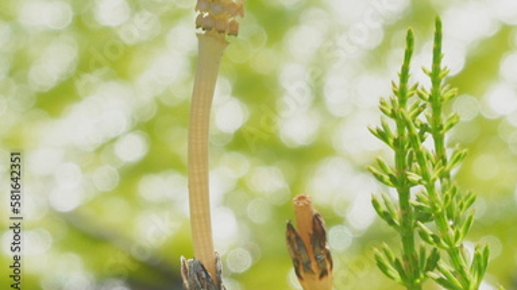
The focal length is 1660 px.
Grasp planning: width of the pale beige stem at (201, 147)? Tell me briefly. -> Close to 0.003 meters.
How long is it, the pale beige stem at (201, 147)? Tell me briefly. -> That's around 0.043 meters.
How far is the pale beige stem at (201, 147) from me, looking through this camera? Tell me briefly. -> Close to 0.297 meters.
